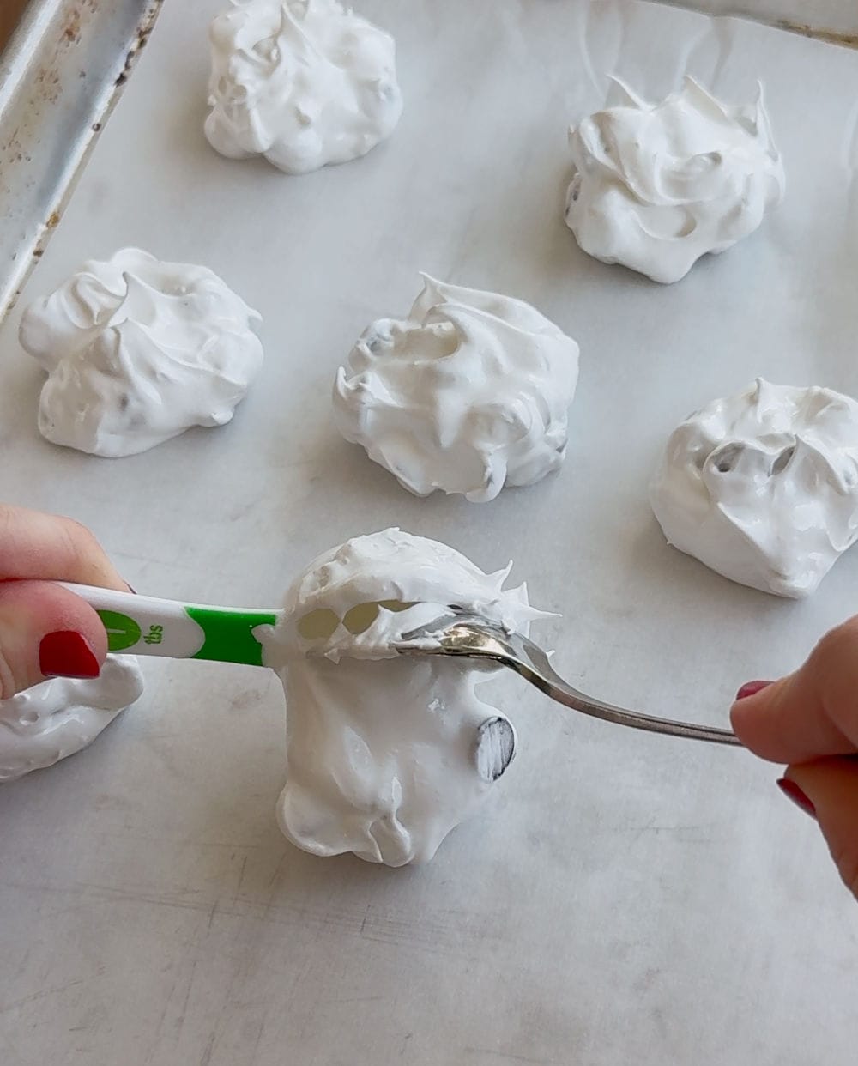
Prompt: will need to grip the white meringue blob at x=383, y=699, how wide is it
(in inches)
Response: Maybe 1.9 in.

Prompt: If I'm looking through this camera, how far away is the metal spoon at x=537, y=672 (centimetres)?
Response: It's roughly 36.3 cm from the lens.

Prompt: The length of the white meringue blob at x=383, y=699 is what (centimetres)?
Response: Around 7.2 cm long.

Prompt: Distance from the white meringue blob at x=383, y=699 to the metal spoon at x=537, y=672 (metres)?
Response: Roughly 0.037 m.

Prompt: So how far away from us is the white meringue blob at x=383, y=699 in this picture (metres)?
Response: Estimated at 0.380 m.

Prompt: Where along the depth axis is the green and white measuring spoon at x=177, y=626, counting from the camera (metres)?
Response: The camera is 0.368 m from the green and white measuring spoon at x=177, y=626.

